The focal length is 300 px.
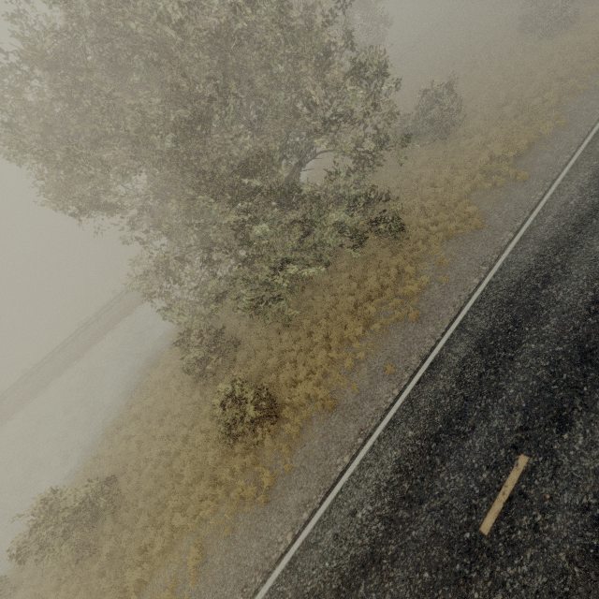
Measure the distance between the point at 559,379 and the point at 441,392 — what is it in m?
3.20

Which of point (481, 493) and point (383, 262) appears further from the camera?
point (383, 262)

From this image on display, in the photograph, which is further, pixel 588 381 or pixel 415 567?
pixel 588 381

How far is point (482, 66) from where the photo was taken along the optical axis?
2750 centimetres

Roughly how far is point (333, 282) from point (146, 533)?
558 inches

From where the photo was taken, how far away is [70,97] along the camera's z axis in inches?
379

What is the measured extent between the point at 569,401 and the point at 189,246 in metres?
16.4

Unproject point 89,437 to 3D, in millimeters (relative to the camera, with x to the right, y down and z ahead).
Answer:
(-13560, 8909, 19328)

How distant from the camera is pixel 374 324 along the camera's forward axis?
13156 mm

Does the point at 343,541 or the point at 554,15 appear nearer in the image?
the point at 343,541

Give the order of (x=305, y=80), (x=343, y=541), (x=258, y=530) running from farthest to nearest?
1. (x=305, y=80)
2. (x=258, y=530)
3. (x=343, y=541)

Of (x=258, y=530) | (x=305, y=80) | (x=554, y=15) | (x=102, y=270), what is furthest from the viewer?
(x=102, y=270)

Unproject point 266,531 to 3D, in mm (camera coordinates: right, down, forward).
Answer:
(-1119, 7801, 10086)

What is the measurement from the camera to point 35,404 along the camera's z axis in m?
27.2

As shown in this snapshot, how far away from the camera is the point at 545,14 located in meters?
26.4

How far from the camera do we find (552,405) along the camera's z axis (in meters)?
8.36

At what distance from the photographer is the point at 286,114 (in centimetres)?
1255

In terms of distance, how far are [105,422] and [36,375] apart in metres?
16.3

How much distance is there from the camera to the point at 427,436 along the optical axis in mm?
9406

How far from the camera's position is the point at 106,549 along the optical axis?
12164 mm

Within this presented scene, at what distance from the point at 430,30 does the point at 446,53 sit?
1558 cm
